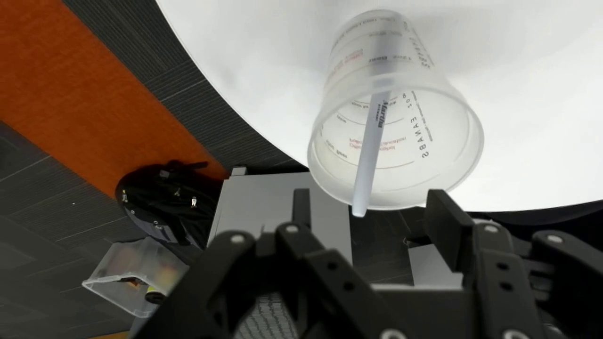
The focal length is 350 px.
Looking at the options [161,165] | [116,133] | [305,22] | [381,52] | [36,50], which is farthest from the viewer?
[161,165]

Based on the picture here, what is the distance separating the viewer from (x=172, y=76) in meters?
1.105

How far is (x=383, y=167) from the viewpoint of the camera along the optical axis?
8.89 inches

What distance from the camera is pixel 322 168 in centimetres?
21.4

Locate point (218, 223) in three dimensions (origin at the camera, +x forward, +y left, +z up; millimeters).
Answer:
(1175, 290, -181)

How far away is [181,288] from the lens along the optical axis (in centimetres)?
9.3

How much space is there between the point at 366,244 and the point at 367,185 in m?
1.558

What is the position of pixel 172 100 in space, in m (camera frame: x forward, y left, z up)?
(1.174, 0.448, 0.239)

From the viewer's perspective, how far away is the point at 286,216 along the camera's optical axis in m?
1.171

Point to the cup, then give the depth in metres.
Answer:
(414,118), 0.220 metres

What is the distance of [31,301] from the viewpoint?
2410 millimetres

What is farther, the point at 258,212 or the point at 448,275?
the point at 448,275

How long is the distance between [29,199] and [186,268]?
827 mm

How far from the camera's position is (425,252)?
156.4cm

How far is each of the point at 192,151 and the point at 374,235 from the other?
90.8cm

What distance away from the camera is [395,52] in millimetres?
202

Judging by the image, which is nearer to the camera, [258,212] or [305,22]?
[305,22]

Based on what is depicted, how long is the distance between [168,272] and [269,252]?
1909mm
